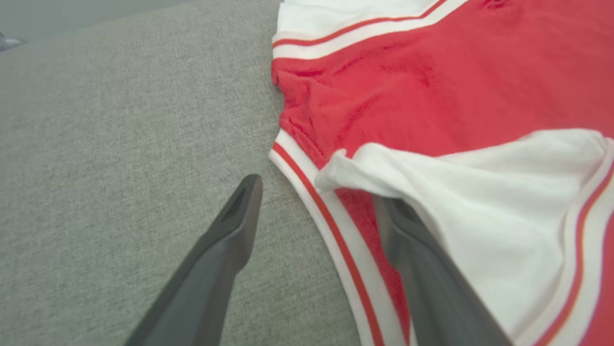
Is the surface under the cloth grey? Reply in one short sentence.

Yes, the surface under the cloth is grey.

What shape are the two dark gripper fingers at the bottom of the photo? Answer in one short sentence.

They are long and narrow, with rounded tips.

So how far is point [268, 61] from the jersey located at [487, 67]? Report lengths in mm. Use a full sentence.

The direct distance between point [268, 61] and the jersey located at [487, 67] works out to 132 millimeters.

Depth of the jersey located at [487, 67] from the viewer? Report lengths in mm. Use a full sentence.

Seen from the camera, the jersey located at [487, 67] lies at a depth of 164 millimeters.

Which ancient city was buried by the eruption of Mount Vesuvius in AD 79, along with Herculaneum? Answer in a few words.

The Roman city of Pompeii

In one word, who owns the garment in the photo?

Unknown

